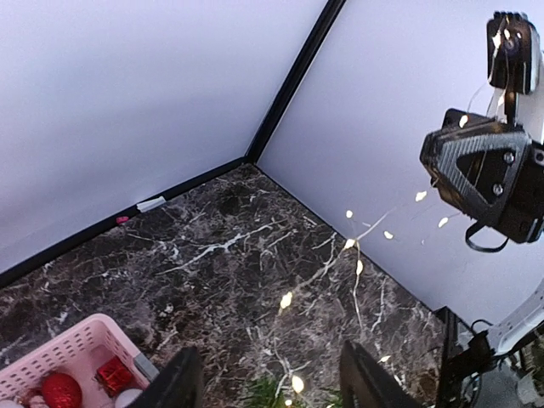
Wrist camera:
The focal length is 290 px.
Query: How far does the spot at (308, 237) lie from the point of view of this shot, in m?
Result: approx. 0.660 metres
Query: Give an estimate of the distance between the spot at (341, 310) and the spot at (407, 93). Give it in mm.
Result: approx. 496 millimetres
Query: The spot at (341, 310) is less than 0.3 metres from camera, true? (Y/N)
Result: N
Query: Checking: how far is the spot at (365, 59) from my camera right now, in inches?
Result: approx. 23.6 inches
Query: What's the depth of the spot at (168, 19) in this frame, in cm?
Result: approx. 31.1 centimetres
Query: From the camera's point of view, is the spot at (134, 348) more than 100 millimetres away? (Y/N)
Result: Y
